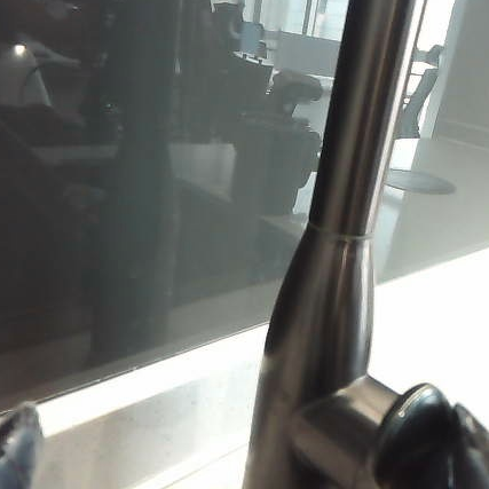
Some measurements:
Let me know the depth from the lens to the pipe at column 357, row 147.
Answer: 16.6 centimeters.
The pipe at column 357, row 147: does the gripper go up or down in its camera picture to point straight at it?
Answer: Up.
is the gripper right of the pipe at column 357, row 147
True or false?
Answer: False.
